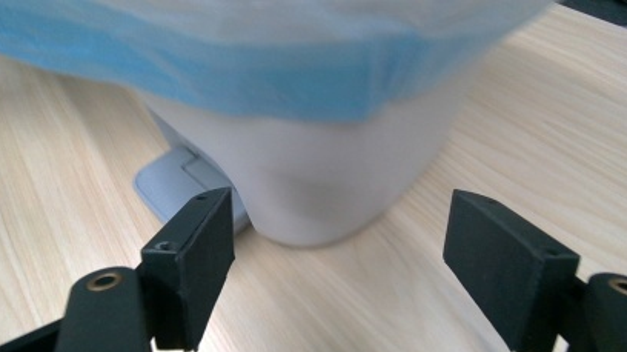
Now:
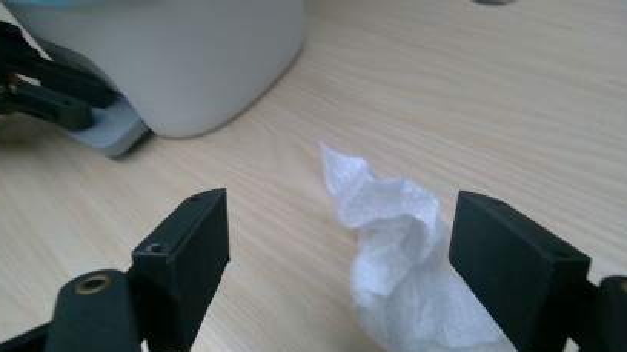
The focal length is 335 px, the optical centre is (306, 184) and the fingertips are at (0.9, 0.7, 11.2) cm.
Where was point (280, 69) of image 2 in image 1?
[419, 170]
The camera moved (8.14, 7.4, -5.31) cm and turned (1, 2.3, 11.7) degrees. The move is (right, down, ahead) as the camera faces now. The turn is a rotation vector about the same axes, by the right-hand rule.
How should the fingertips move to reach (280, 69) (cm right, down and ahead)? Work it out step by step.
Same point in image 1: (419, 170)
Lens distortion: small
Without the rotation = (419, 170) rotated by (-1, -2.3, -11.7) degrees = (400, 155)
Disparity in x = 400 - 280 = 120 px
Pixels from centre = 400 - 306 = 94 px
Depth = (focal length * move right - pixels from centre * move ahead) / disparity = (335 * 8.14 - 94 * (-5.31)) / 120 = (2726.9 - (-499.14)) / 120 = 3226.04 / 120 = 26.9 cm
Right of the camera = (x - centre x) * depth / focal length = (280 - 306) * 26.9 / 335 = -2.1 cm
Down from the camera = (y - centre y) * depth / focal length = (69 - 184) * 26.9 / 335 = -9.2 cm
Offset = (right, down, depth) - fingertips = (-2.1, -9.2, 26.9) - (0.9, 0.7, 11.2) = (-3.0, -9.9, 15.7) cm
Is that point where the fingertips would close? no
